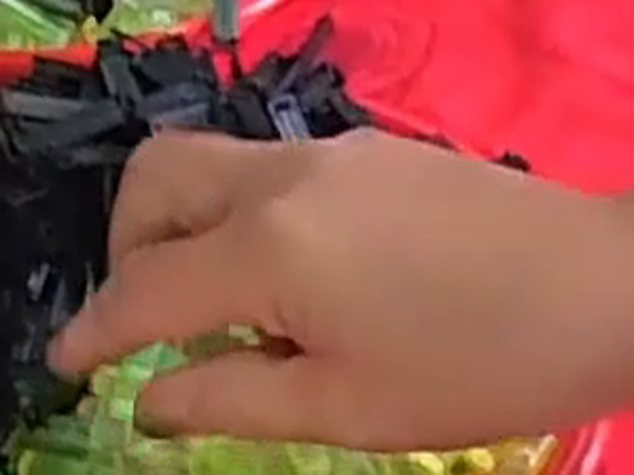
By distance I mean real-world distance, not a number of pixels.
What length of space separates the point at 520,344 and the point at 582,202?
3.8 cm

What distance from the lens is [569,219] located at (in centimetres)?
35.2

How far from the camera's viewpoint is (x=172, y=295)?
1.176ft

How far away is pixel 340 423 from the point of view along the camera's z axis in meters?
0.352

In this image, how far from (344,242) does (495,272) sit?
34 millimetres

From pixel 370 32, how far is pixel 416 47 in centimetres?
2.0

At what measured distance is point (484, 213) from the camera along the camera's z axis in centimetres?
35.0

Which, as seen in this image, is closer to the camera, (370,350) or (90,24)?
(370,350)

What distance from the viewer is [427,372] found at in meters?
0.344

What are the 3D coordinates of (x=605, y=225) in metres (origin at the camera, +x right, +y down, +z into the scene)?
(0.064, -0.003, 0.351)

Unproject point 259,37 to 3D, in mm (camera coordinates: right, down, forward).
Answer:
(-24, -83, 636)

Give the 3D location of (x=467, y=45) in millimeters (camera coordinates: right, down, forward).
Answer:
(60, -77, 629)

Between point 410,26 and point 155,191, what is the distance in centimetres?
29.0

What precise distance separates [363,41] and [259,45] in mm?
44

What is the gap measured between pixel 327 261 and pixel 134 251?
64 millimetres

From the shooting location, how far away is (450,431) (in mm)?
351

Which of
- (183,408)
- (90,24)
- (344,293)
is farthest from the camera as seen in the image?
(90,24)

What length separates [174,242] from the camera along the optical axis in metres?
0.365

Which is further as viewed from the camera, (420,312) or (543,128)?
(543,128)

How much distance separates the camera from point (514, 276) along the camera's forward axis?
0.343 meters

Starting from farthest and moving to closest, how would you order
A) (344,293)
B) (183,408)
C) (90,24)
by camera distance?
(90,24) > (183,408) > (344,293)

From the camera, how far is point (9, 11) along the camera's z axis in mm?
579

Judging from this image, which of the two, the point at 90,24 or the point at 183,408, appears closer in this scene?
the point at 183,408
